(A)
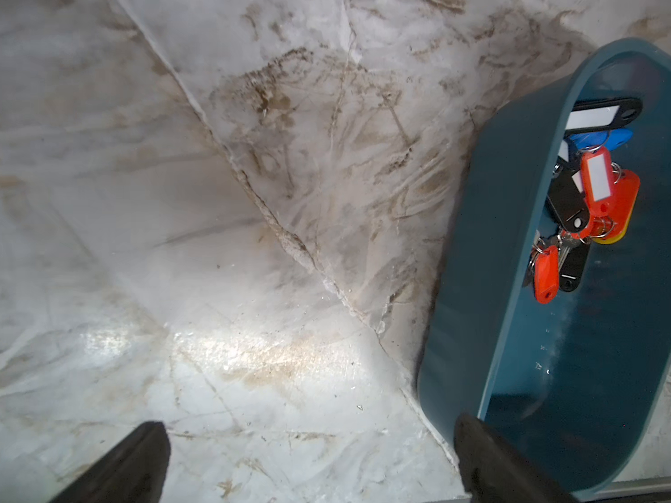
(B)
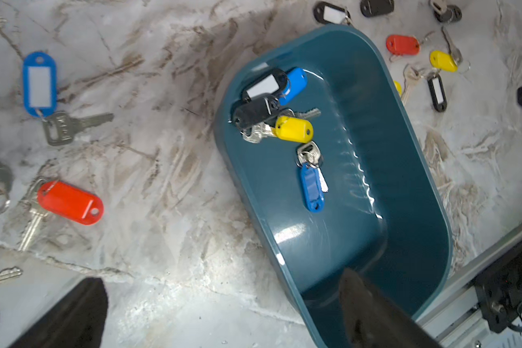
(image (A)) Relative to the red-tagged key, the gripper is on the left.
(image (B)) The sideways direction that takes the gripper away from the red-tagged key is right.
